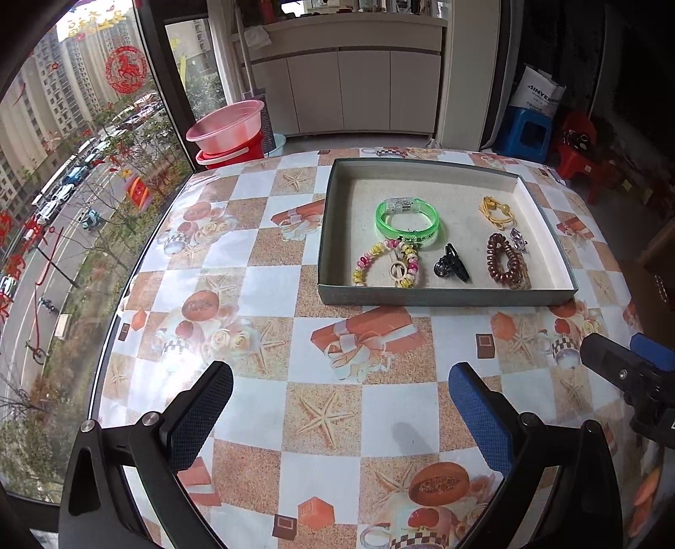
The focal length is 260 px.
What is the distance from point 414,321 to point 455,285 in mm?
63

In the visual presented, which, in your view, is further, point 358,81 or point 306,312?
point 358,81

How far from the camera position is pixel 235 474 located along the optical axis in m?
0.175

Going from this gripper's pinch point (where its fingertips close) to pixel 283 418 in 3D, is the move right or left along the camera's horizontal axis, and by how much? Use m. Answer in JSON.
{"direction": "left", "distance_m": 0.049}

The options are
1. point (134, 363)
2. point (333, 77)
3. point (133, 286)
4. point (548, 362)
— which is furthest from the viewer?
point (333, 77)

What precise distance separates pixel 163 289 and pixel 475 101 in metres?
1.634

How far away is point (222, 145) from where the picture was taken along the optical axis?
36.81 inches

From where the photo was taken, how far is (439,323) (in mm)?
239

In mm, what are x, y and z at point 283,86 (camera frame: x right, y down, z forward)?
(-337, -1205, 1181)

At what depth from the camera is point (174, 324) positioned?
258 mm

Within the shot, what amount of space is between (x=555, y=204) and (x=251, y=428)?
1.804ft

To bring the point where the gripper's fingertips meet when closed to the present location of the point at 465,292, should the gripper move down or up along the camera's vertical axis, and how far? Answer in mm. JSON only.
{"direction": "up", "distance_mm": 31}

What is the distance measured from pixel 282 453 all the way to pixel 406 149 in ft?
1.524

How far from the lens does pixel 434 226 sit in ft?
0.875

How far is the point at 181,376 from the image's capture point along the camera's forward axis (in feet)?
0.739

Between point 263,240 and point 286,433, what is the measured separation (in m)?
0.226

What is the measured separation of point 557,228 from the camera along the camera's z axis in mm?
296

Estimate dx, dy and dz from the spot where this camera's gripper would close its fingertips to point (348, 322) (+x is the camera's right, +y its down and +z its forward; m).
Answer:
(0.008, -0.003, 0.117)

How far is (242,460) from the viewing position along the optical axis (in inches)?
7.18

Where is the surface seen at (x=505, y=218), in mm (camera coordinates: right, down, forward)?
(229, -98, 301)

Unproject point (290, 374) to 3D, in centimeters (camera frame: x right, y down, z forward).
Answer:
(-4.5, 7.7, 22.4)

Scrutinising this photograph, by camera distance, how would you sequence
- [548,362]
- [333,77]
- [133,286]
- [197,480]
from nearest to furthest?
[197,480] < [548,362] < [133,286] < [333,77]

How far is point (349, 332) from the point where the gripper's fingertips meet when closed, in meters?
0.112

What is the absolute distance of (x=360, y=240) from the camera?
294 mm

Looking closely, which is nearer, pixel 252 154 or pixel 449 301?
pixel 449 301

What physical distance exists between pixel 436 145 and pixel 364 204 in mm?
1413

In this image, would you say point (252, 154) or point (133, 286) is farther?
point (252, 154)
